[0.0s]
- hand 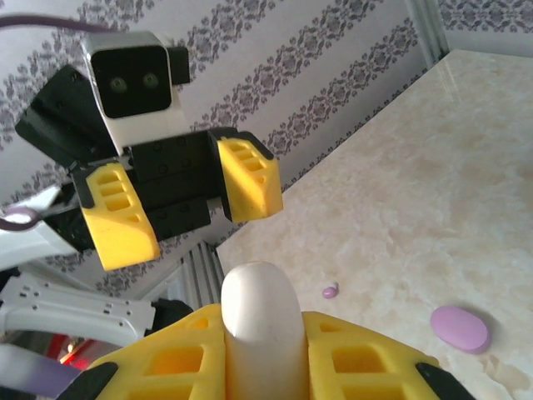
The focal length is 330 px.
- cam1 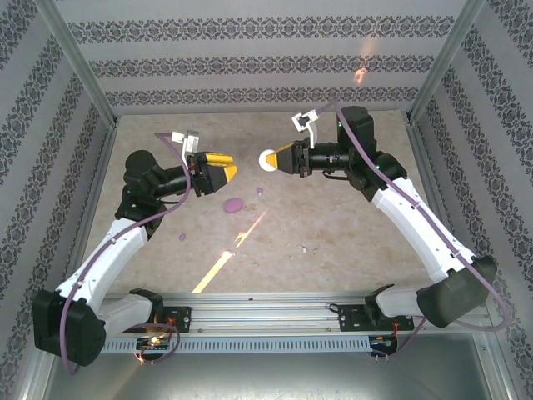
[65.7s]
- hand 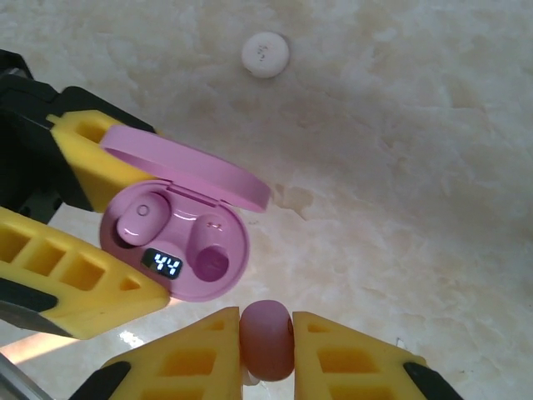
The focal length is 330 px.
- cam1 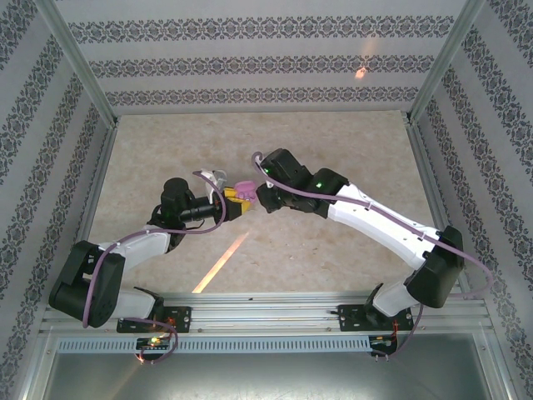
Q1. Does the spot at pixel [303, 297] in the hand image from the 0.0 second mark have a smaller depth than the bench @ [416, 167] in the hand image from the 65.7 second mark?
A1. no

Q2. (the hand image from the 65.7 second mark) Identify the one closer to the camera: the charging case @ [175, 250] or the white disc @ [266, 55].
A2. the charging case

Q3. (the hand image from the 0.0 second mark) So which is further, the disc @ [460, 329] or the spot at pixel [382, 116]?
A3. the spot at pixel [382, 116]

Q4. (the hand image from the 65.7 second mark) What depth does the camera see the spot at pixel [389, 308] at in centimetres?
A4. 28.8 centimeters

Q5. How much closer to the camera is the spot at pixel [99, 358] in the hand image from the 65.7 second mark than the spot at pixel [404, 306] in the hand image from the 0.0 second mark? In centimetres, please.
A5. 13.5 centimeters

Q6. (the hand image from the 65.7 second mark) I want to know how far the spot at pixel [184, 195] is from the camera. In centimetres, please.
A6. 12.8 centimeters

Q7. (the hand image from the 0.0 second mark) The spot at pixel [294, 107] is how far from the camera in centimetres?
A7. 74.4 centimeters

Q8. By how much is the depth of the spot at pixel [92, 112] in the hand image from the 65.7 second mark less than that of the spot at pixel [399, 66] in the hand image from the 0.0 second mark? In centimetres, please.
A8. 64.3 centimeters

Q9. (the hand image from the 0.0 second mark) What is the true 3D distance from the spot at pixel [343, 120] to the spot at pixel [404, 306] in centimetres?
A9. 49.5 centimeters

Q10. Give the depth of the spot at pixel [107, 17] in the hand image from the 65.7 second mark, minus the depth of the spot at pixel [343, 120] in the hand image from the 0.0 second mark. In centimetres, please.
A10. -40.5 centimeters

